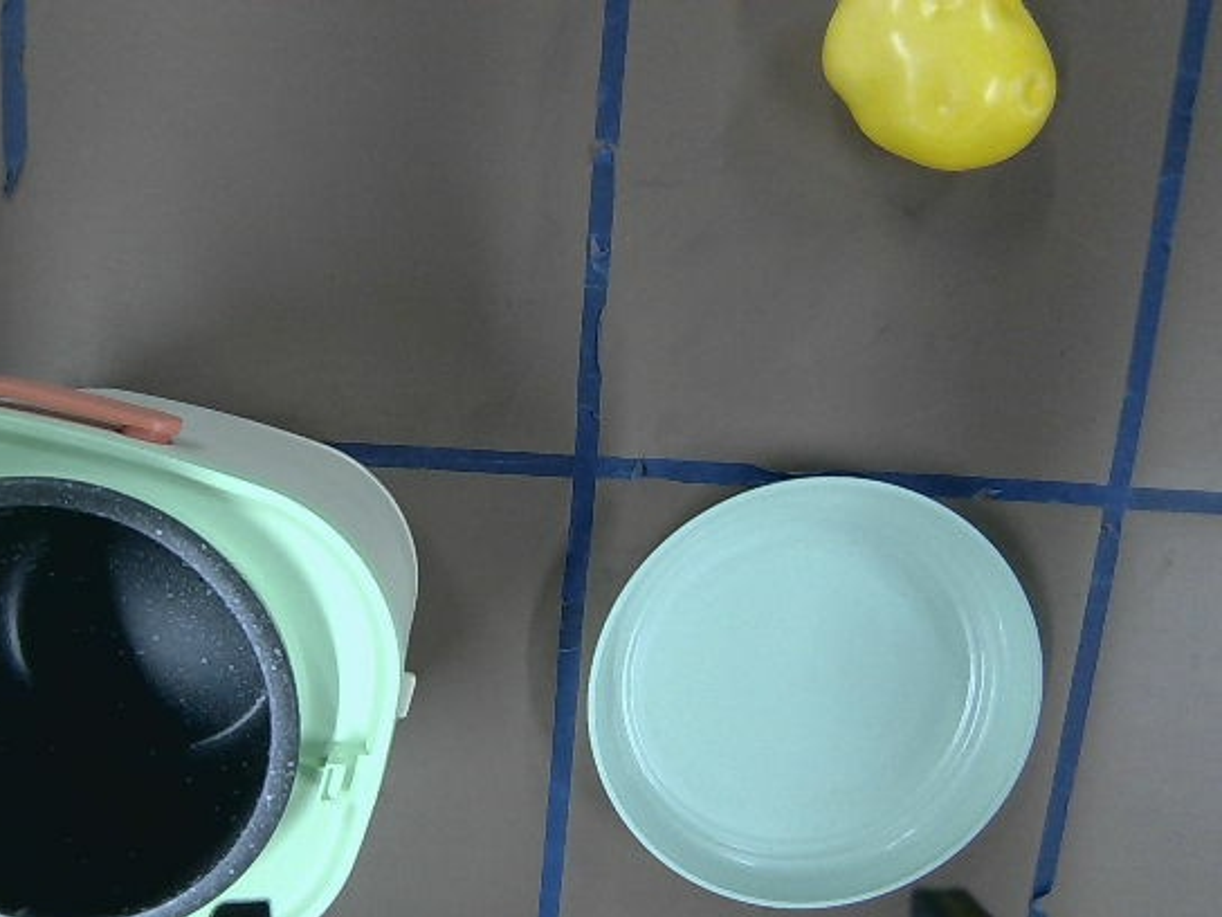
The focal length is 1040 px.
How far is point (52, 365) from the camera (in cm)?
44.6
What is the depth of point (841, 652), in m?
0.467
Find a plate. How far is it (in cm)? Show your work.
Position in the image: (814, 686)
Opposite edges: (589, 692), (1041, 692)
Size in pixels = 1041 − 589 = 452 px
Actual size ≈ 20.2 cm
Depth = focal length × actual size / size in pixels = 1040 × 20.2 / 452 = 46.5 cm
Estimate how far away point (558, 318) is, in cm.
44.4
